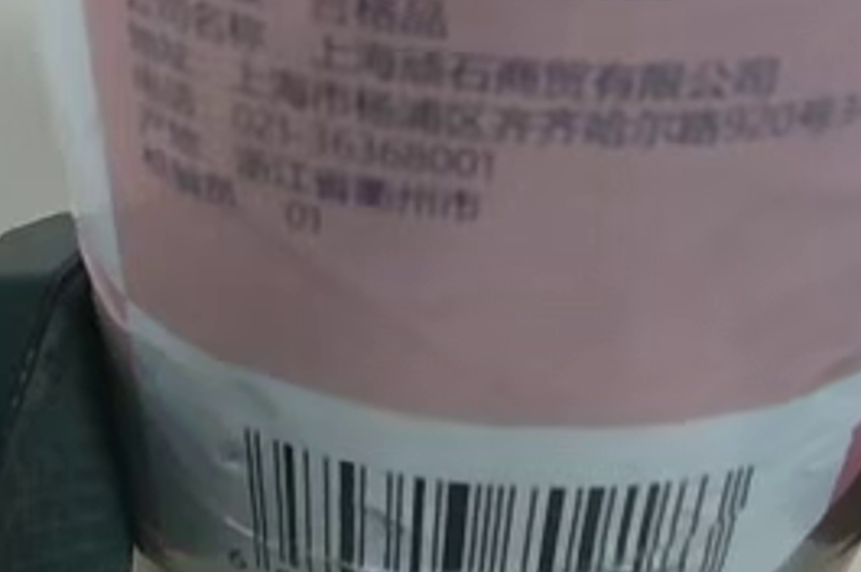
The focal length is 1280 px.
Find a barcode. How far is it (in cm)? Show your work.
Position in the image: (485, 550)
Opposite edges: (252, 515), (728, 549)
Size in pixels = √((728 - 252)² + (549 - 515)²) = 477 px
True size ≈ 2.6 cm
Depth = focal length · true size / size in pixels = 1280 · 2.6 / 477 = 7.0 cm
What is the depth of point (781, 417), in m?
0.063
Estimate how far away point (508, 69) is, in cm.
5.3
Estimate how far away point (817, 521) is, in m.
0.072
